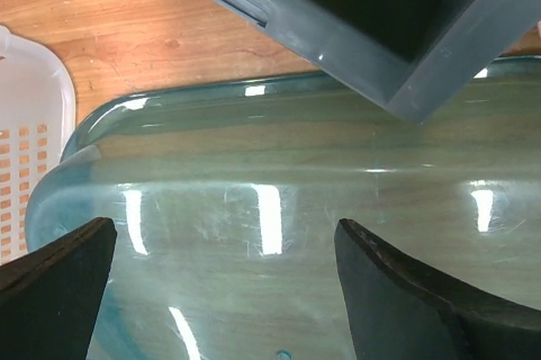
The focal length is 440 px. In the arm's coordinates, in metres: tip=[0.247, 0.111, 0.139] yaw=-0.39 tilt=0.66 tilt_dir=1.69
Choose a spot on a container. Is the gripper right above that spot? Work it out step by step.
Container: at (226, 185)
Going straight down, the gripper lands at: (263, 188)
Error right in the image ≈ -0.017 m
Error up in the image ≈ -0.001 m
Image right, in the arm's axes = (cos(yaw), sin(yaw)) = (cos(-0.39), sin(-0.39)) = (0.925, -0.380)
Image up, in the arm's axes = (-sin(yaw), cos(yaw)) = (0.380, 0.925)
Move = error right × image right + error up × image up = -0.017 × (0.925, -0.380) + (-0.001) × (0.380, 0.925) = (-0.016, 0.006) m
New position = tip + move = (0.247, 0.111) + (-0.016, 0.006) = (0.231, 0.117) m
Length of the move = √((-0.016)² + 0.006²) = 0.017 m
Lined up (within 0.02 m)? 0.017 < 0.02, so yes
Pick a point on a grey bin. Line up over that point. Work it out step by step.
Grey bin: at (404, 6)
Going straight down, the gripper lands at: (263, 188)
Error right in the image ≈ 0.048 m
Error up in the image ≈ 0.075 m
Image right, in the arm's axes = (cos(yaw), sin(yaw)) = (cos(-0.39), sin(-0.39)) = (0.925, -0.380)
Image up, in the arm's axes = (-sin(yaw), cos(yaw)) = (0.380, 0.925)
Move = error right × image right + error up × image up = 0.048 × (0.925, -0.380) + 0.075 × (0.380, 0.925) = (0.073, 0.051) m
New position = tip + move = (0.247, 0.111) + (0.073, 0.051) = (0.320, 0.162) m
Length of the move = √(0.073² + 0.051²) = 0.089 m
Lined up to begin with (within 0.02 m)? 0.089 ≥ 0.02, so no
